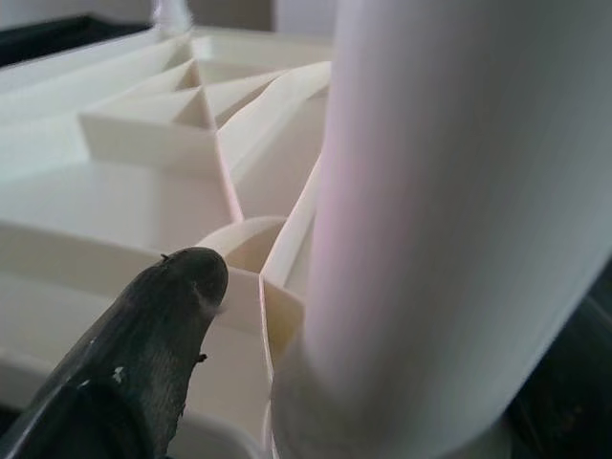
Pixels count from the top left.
What's the distance from my viewpoint to the surface at x=167, y=366? Answer: ~2.6 in
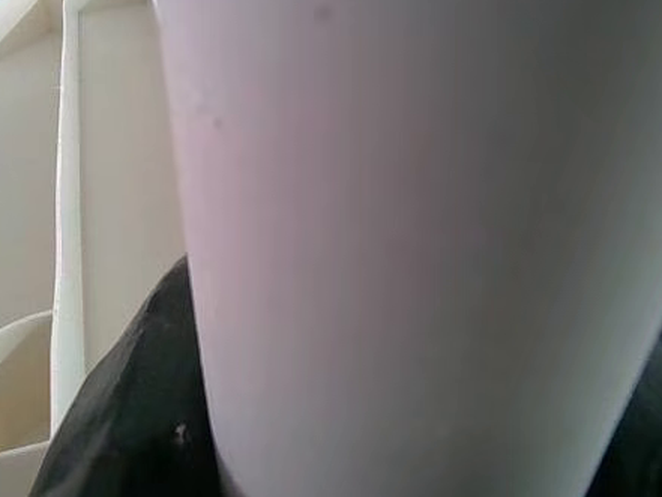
What's the distance from my viewpoint to the surface at x=499, y=180? Answer: ~1.9 in
